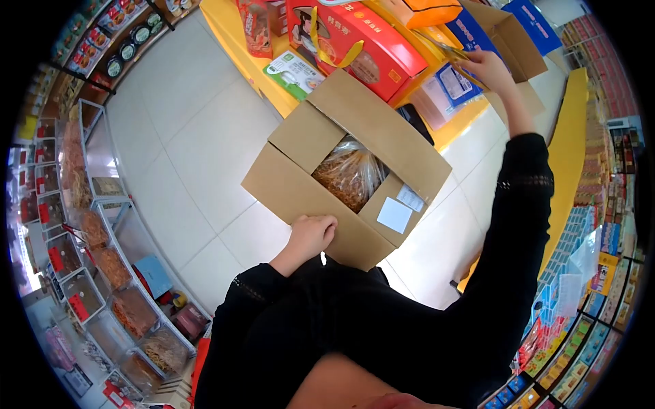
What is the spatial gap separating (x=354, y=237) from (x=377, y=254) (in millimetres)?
71

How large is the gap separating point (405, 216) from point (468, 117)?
1.838 ft

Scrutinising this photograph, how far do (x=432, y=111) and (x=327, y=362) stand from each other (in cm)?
66.4

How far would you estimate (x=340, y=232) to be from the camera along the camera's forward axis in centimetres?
46.8

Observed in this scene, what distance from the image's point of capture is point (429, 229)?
1345 mm

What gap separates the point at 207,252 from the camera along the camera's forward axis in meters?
1.293

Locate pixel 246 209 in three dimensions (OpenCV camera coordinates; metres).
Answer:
(-0.505, 0.053, 1.218)

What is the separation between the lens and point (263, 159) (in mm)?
437

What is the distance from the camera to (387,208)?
46.8 cm

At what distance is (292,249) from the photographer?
1.307 feet

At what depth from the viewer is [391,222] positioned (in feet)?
1.524

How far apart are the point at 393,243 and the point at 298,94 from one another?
1.560 feet

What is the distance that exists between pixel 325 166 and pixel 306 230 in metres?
0.161

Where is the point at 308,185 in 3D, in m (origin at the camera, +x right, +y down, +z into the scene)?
(-0.044, -0.032, 0.449)

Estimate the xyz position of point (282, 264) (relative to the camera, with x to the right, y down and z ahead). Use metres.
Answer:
(-0.089, 0.122, 0.382)

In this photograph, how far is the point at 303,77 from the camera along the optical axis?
1.799 ft

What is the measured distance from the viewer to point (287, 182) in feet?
1.457
